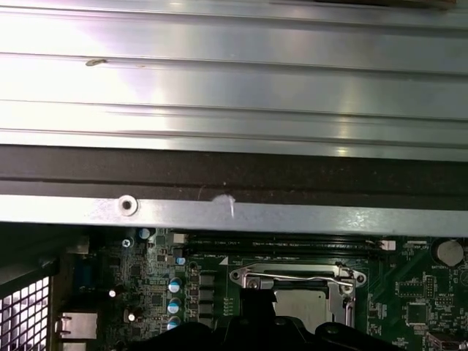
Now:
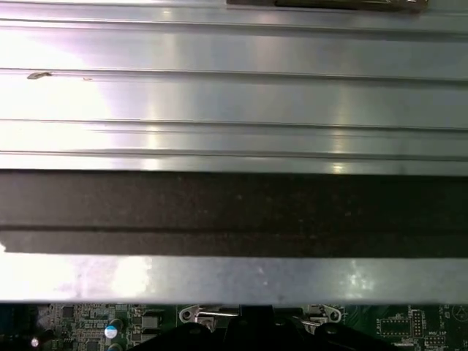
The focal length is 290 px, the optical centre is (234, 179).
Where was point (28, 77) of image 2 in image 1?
[86, 63]
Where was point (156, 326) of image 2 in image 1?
[211, 283]
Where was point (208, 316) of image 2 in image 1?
[255, 276]
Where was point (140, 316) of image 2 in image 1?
[197, 275]
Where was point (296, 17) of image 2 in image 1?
[332, 13]
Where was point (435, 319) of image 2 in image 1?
[445, 283]
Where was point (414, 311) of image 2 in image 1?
[427, 277]
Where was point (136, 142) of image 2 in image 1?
[185, 126]
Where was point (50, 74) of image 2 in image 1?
[106, 61]
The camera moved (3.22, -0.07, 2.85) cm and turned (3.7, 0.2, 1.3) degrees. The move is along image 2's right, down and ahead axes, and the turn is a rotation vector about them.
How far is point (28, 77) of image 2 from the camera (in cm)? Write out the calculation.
Same point in image 1: (86, 63)
Lens distortion: small
Corrected for the turn = (86, 63) rotated by (-3.7, -0.2, -1.3) degrees = (86, 87)
Parallax in x = 86 - 28 = 58 px
Pixels from centre = 86 - 234 = -148 px
Depth = (focal length * move right - pixels from centre * move ahead) / parallax = (290 * 3.22 - (-148) * 2.85) / 58 = (933.8 - (-421.8)) / 58 = 1355.6 / 58 = 23.4 cm
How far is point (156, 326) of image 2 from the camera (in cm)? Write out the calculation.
Same point in image 1: (211, 283)
Lens distortion: small
Corrected for the turn = (211, 283) rotated by (-3.7, -0.2, -1.3) degrees = (212, 305)
Parallax in x = 212 - 156 = 56 px
Pixels from centre = 212 - 234 = -22 px
Depth = (focal length * move right - pixels from centre * move ahead) / parallax = (290 * 3.22 - (-22) * 2.85) / 56 = (933.8 - (-62.7)) / 56 = 996.5 / 56 = 17.8 cm
